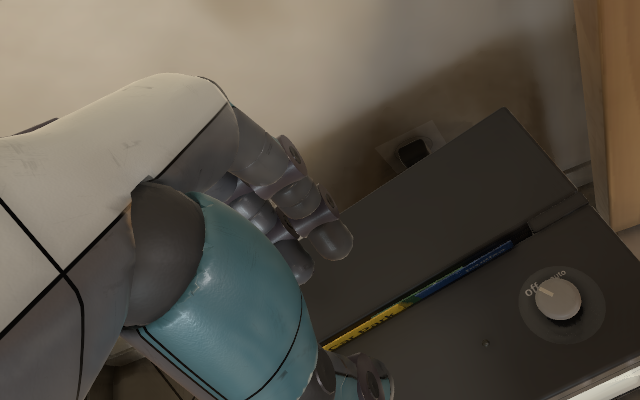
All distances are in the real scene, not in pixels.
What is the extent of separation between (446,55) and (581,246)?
23.8 cm

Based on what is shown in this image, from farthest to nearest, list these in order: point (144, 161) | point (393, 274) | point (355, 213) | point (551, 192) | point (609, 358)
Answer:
point (355, 213), point (393, 274), point (551, 192), point (609, 358), point (144, 161)

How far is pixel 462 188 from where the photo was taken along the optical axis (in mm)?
411

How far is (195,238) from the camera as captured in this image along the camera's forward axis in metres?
0.097

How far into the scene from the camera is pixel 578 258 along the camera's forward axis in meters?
0.346

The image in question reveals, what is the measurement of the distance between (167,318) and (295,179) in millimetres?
117

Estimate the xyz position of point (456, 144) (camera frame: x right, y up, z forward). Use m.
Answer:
(0.123, 0.050, 0.430)

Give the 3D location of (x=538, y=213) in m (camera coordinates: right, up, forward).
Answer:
(0.171, -0.011, 0.373)

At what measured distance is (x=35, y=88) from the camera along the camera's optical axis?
16.87 inches

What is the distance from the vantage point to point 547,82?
21.81 inches

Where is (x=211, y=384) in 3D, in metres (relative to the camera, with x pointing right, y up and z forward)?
(-0.024, -0.041, 0.105)

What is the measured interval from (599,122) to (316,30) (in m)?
0.302

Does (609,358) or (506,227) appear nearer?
(609,358)

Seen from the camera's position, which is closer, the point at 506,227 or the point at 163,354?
the point at 163,354

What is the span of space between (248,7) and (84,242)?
362 mm

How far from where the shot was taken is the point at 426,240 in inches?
16.13

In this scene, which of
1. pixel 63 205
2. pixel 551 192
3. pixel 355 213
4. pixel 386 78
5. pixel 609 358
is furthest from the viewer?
pixel 386 78

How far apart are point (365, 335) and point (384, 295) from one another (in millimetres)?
37

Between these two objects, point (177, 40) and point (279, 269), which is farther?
point (177, 40)

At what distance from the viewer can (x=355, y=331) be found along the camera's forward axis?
40.1 centimetres

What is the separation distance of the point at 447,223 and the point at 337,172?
0.248 m

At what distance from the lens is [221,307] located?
0.321 ft

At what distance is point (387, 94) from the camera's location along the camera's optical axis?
52.1 centimetres
